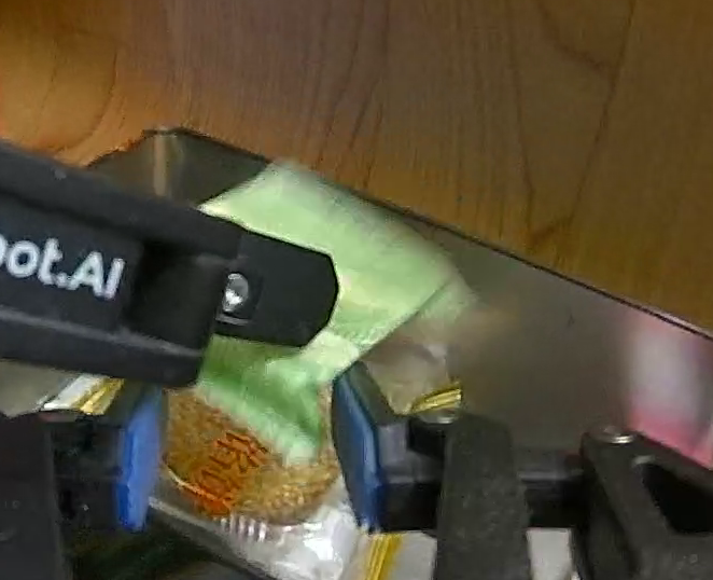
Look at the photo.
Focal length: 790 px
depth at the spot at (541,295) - 22.6 centimetres.
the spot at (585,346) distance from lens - 22.5 centimetres.
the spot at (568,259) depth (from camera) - 32.1 centimetres.
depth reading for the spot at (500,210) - 32.1 centimetres.
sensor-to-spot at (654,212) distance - 29.2 centimetres.
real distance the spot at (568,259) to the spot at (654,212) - 4.3 centimetres.
